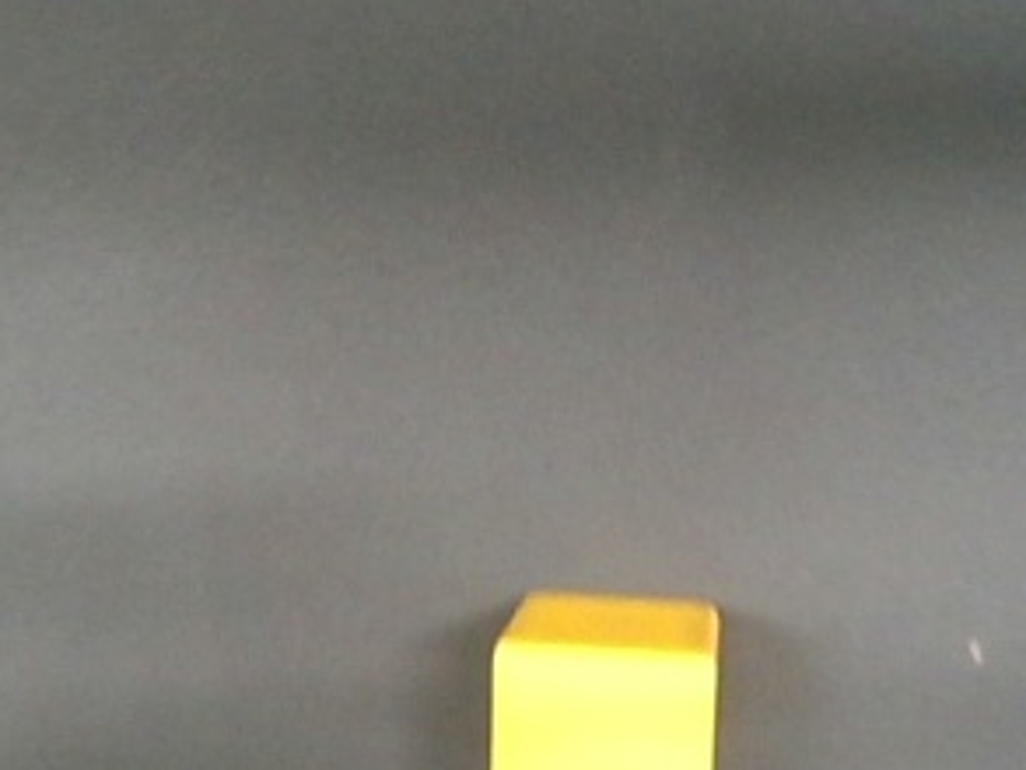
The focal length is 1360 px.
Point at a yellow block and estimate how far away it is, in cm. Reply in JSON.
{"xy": [600, 733], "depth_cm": 30.2}
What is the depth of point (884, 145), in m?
0.330
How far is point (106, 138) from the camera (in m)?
0.340
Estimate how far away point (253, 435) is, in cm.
34.8
